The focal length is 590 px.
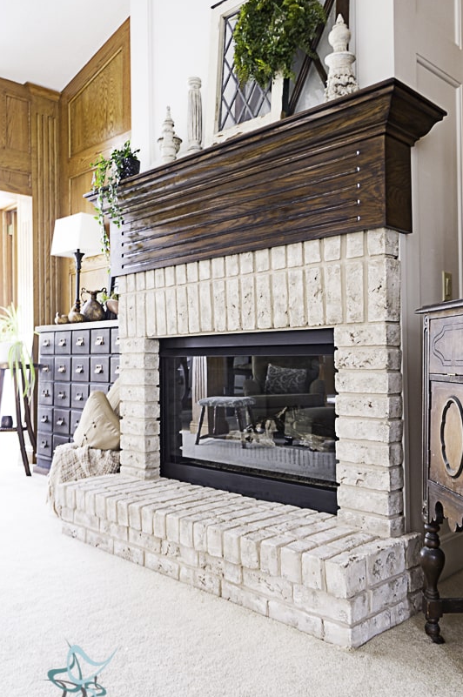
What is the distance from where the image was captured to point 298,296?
7.02 ft

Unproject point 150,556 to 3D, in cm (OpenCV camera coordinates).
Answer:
(-31, 79, 225)

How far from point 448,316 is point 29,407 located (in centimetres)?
345

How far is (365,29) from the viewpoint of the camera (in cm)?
202

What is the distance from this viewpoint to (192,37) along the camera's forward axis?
8.98 feet

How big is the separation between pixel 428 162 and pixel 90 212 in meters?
3.24

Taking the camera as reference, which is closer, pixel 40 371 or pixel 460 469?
pixel 460 469

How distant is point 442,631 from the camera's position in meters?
1.74

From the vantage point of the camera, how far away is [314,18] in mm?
2099

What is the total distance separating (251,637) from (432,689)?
1.65 feet

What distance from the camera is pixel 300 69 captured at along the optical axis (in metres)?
2.24

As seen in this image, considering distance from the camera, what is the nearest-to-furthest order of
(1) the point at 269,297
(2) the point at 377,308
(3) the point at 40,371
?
(2) the point at 377,308 < (1) the point at 269,297 < (3) the point at 40,371

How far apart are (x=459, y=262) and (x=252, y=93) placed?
3.47 ft

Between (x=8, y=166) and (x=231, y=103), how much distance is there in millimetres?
2858

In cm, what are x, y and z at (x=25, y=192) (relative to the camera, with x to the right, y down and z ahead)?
(-167, -127, 481)

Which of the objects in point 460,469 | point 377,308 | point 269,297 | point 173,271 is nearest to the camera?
point 460,469

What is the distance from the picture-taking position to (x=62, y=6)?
407cm

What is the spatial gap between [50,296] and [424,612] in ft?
12.8

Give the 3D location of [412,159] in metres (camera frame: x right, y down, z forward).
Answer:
(0.61, -0.64, 2.02)

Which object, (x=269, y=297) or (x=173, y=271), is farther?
(x=173, y=271)

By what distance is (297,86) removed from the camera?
224 cm

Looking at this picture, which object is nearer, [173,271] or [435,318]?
[435,318]

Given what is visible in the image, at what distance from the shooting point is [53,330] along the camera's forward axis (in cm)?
410
